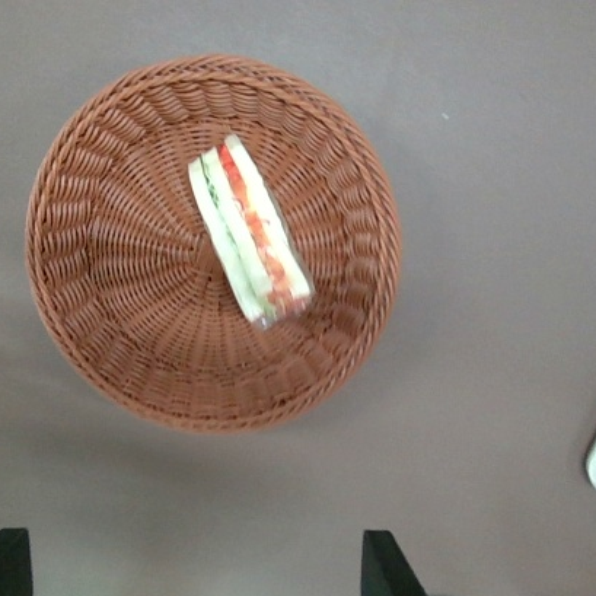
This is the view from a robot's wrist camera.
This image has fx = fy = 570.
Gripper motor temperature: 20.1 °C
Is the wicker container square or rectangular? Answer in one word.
Round
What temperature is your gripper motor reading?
20.1 °C
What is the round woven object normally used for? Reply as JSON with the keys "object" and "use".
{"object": "basket", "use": "holding or serving items such as food"}
gripper pushed 10 cm where it points... still short of the sandwich at (249,228)? Reply YES or NO.
YES
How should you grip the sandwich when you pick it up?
Gently, without squashing it
The sandwich at (249,228) is on the left or the right of the end effector?
right
Quick sanity check: is the basket at (110,263) closer than 10 cm to the end effector tips? Reply YES or NO.
NO
